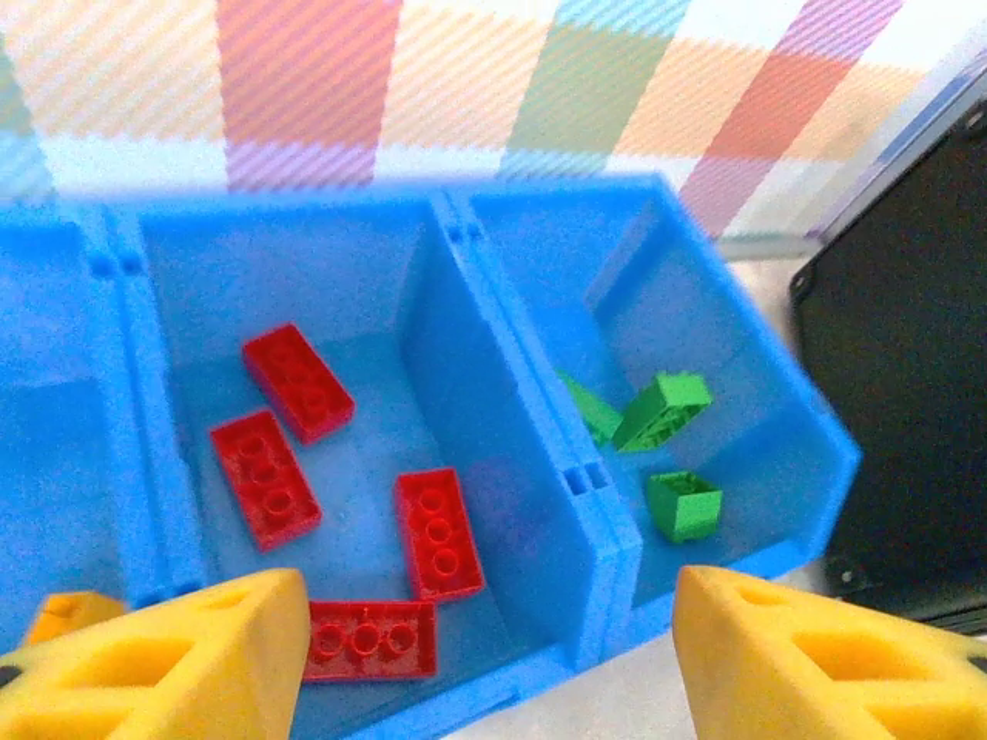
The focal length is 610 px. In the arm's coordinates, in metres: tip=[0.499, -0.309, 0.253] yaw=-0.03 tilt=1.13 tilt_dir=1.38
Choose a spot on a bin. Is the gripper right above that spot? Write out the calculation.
Bin: pixel (509, 447)
Where the gripper would land: (369, 710)
Error right in the image ≈ 0.056 m
Error up in the image ≈ 0.112 m
Image right, in the arm's axes = (cos(yaw), sin(yaw)) = (cos(-0.03), sin(-0.03)) = (1.000, -0.030)
Image up, in the arm's axes = (-sin(yaw), cos(yaw)) = (0.030, 1.000)
Move = error right · image right + error up · image up = 0.056 · (1.000, -0.030) + 0.112 · (0.030, 1.000) = (0.059, 0.110) m
New position = tip + move = (0.499, -0.309) + (0.059, 0.110) = (0.558, -0.199) m
Length of the move = √(0.059² + 0.110²) = 0.125 m
Lined up (within 0.02 m)? 0.125 ≥ 0.02, so no
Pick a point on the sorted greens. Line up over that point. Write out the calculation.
Sorted greens: pixel (682, 506)
Where the gripper would land: (369, 710)
Error right in the image ≈ 0.180 m
Error up in the image ≈ 0.120 m
Image right, in the arm's axes = (cos(yaw), sin(yaw)) = (cos(-0.03), sin(-0.03)) = (1.000, -0.030)
Image up, in the arm's axes = (-sin(yaw), cos(yaw)) = (0.030, 1.000)
Move = error right · image right + error up · image up = 0.180 · (1.000, -0.030) + 0.120 · (0.030, 1.000) = (0.184, 0.115) m
New position = tip + move = (0.499, -0.309) + (0.184, 0.115) = (0.683, -0.194) m
Length of the move = √(0.184² + 0.115²) = 0.217 m
Already lined up (within 0.02 m)? 0.217 ≥ 0.02, so no
